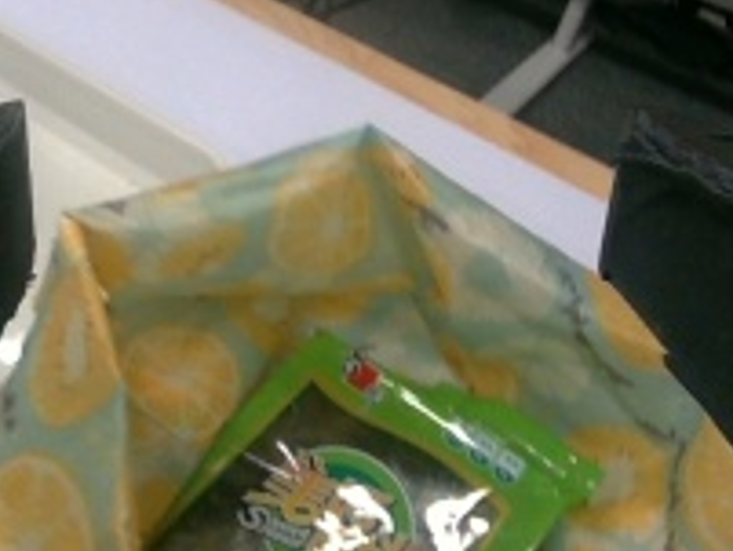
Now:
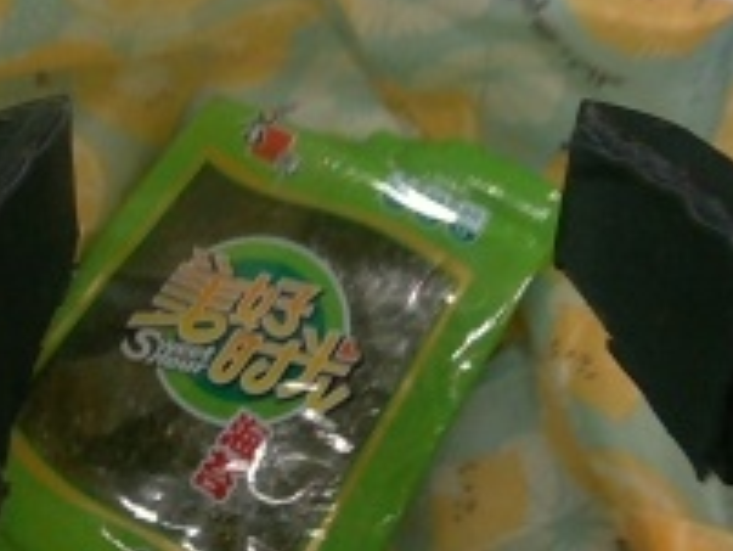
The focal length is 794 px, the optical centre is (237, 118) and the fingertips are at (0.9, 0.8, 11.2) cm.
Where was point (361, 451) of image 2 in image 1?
out of view
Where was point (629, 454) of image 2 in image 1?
out of view
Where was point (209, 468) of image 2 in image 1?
out of view
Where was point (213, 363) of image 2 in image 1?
[309, 542]
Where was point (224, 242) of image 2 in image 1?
[321, 447]
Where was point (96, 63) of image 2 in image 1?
[255, 295]
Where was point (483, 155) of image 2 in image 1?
[520, 416]
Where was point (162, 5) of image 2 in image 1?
[318, 267]
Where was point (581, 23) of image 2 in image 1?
[609, 339]
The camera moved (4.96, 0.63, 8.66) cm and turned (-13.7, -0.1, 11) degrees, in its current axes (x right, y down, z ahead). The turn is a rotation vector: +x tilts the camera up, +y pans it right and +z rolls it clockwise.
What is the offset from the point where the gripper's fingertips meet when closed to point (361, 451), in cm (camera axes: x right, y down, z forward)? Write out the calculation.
In image 1: out of view, so can't triangulate
Estimated depth ≈ 17.9 cm
Right of the camera = (x - centre x) · depth / focal length = (361 - 237) · 17.9 / 794 = 2.8 cm
Down from the camera = (y - centre y) · depth / focal length = (451 - 118) · 17.9 / 794 = 7.5 cm
From the fingertips = (right, down, depth) - fingertips = (2.8, 7.5, 17.9) - (0.9, 0.8, 11.2) = (1.9, 6.7, 6.7) cm
Between the fingers? no
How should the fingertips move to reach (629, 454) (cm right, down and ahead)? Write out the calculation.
In image 1: out of view, so can't triangulate
Estimated depth ≈ 16.1 cm
Right of the camera = (x - centre x) · depth / focal length = (629 - 237) · 16.1 / 794 = 7.9 cm
Down from the camera = (y - centre y) · depth / focal length = (454 - 118) · 16.1 / 794 = 6.8 cm
From the fingertips = (right, down, depth) - fingertips = (7.9, 6.8, 16.1) - (0.9, 0.8, 11.2) = (7.0, 6.0, 4.9) cm
Between the fingers? no
